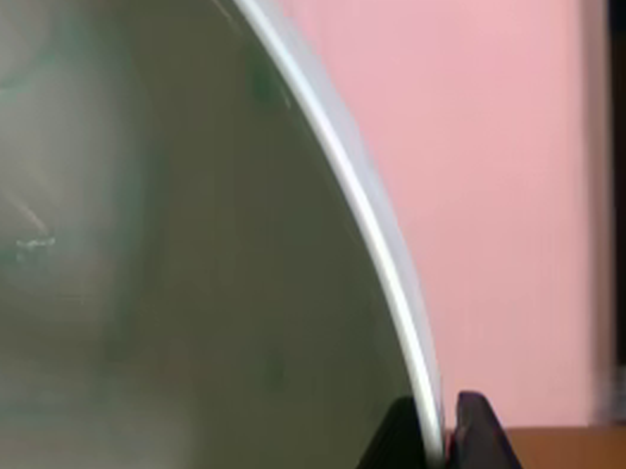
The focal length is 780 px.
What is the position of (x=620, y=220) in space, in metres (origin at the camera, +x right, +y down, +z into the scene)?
(0.306, -0.013, 0.734)

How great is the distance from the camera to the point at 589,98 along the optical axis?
623mm

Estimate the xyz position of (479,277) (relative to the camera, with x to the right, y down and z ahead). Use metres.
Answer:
(0.175, 0.044, 0.792)

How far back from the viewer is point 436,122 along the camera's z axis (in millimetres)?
659

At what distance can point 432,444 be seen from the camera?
80 millimetres

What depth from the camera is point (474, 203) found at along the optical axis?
0.722 metres

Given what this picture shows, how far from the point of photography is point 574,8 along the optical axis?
0.566 meters

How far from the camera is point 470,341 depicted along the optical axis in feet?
2.857

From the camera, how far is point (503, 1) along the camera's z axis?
57.1cm

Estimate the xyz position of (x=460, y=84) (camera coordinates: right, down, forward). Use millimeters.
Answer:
(124, -125, 630)

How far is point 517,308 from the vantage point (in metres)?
0.822

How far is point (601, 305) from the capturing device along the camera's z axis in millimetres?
819
